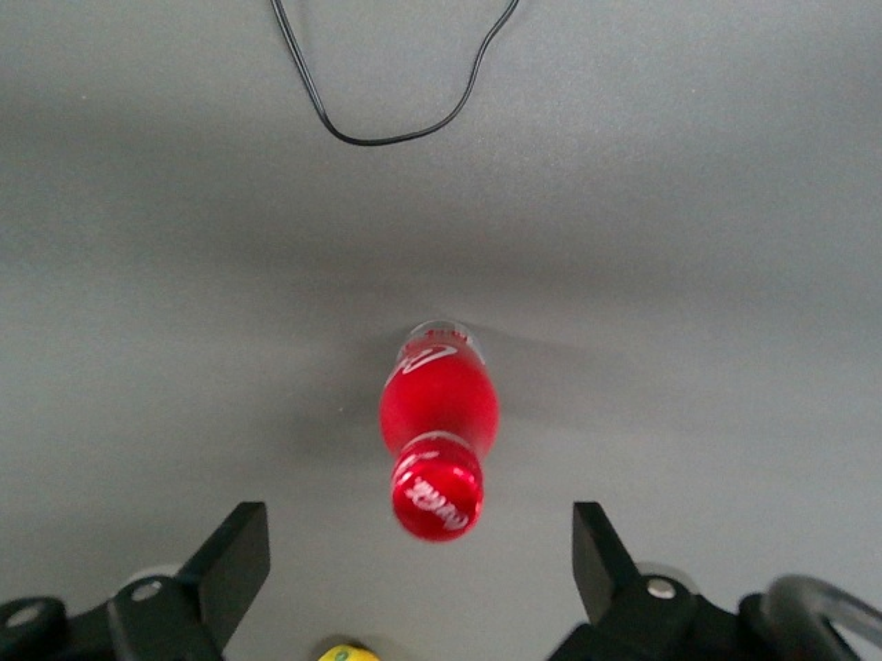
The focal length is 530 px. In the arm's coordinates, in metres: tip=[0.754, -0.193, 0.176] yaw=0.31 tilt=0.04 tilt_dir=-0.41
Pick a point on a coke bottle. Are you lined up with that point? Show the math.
Coke bottle: pixel (438, 441)
Going straight down, the gripper lands at: (414, 511)
Error right in the image ≈ 0.008 m
Error up in the image ≈ 0.017 m
Image right, in the arm's axes = (cos(yaw), sin(yaw)) = (cos(0.31), sin(0.31)) = (0.952, 0.305)
Image up, in the arm's axes = (-sin(yaw), cos(yaw)) = (-0.305, 0.952)
Move = error right × image right + error up × image up = 0.008 × (0.952, 0.305) + 0.017 × (-0.305, 0.952) = (0.002, 0.019) m
Goal = tip + move = (0.754, -0.193) + (0.002, 0.019) = (0.756, -0.174) m
Length of the move = √(0.002² + 0.019²) = 0.019 m
Lined up (within 0.02 m)? 0.019 < 0.02, so yes
